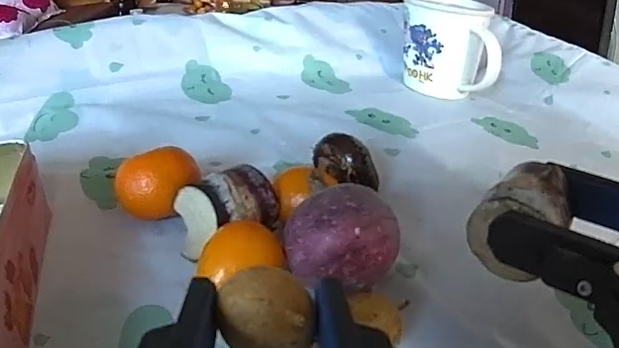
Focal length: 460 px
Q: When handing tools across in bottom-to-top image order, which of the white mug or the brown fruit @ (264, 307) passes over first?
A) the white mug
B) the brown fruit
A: B
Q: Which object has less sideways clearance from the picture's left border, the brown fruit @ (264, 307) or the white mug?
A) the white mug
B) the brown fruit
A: B
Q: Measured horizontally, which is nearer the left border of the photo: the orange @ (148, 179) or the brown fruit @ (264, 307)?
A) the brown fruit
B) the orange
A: B
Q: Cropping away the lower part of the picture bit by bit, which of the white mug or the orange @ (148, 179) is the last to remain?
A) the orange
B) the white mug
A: B
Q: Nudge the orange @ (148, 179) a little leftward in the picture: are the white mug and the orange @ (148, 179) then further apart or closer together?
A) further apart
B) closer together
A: A
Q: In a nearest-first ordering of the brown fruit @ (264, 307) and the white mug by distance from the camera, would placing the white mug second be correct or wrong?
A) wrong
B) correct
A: B
